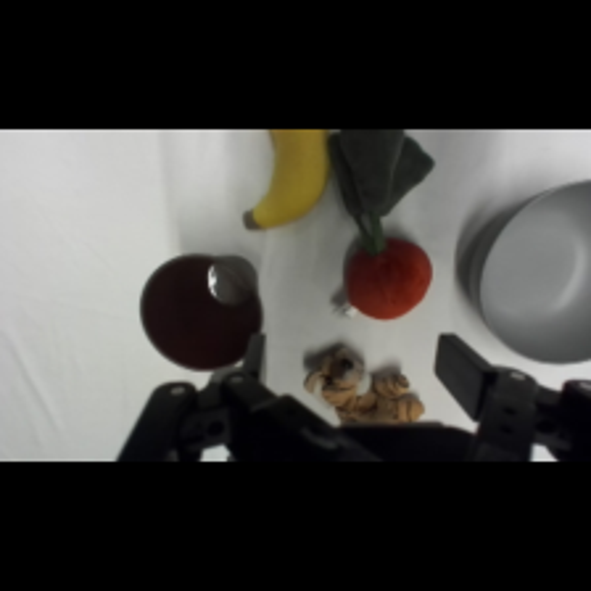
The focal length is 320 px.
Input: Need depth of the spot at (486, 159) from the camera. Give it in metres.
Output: 0.326 metres
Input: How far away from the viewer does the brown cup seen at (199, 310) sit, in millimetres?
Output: 324 millimetres
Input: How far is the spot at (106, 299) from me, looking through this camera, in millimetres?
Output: 369 millimetres
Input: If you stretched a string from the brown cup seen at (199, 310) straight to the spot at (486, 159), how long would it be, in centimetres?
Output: 33.1 centimetres
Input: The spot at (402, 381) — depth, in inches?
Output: 13.9 inches
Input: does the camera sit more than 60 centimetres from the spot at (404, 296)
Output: no
